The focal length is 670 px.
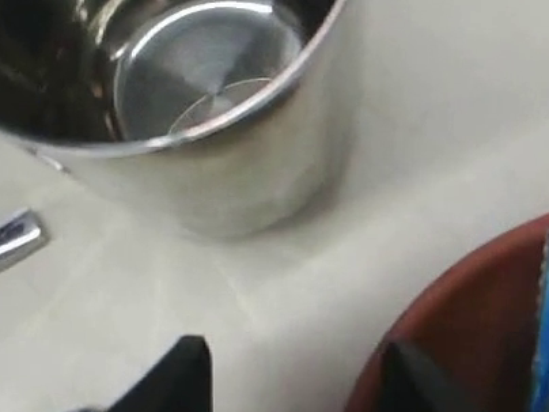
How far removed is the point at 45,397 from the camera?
0.162 m

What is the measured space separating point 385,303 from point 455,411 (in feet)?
0.223

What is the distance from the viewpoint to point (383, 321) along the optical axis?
158 mm

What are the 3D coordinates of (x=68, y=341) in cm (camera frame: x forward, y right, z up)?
(16.5, -5.0, -3.3)

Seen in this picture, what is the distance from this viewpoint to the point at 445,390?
97 mm

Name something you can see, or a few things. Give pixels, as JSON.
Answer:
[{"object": "plate", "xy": [457, 272]}]

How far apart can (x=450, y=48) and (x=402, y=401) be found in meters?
0.101

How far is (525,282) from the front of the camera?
0.138 meters

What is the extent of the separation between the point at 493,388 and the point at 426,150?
0.190ft

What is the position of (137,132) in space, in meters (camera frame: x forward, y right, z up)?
(0.171, -0.035, 0.019)

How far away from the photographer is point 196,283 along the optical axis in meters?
0.164

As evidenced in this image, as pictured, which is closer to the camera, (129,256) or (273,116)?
(273,116)

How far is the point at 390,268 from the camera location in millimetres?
160

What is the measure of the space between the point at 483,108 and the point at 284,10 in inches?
2.17

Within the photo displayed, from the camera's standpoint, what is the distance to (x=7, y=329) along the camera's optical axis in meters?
0.167

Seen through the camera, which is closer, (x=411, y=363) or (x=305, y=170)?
(x=411, y=363)

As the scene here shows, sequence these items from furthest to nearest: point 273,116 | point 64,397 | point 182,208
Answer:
1. point 64,397
2. point 182,208
3. point 273,116

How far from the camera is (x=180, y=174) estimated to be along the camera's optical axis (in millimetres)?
103
